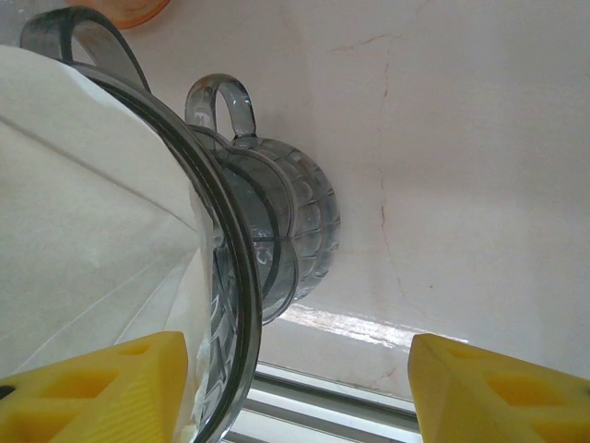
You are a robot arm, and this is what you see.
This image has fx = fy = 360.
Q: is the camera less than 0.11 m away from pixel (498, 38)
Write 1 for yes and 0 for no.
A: 0
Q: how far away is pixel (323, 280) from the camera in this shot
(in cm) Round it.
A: 24 cm.
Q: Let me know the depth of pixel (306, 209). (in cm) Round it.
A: 19 cm.
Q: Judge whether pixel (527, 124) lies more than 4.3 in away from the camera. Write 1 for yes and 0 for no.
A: 1
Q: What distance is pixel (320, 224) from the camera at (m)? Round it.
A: 0.20 m.
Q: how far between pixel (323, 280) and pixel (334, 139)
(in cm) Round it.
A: 9 cm.
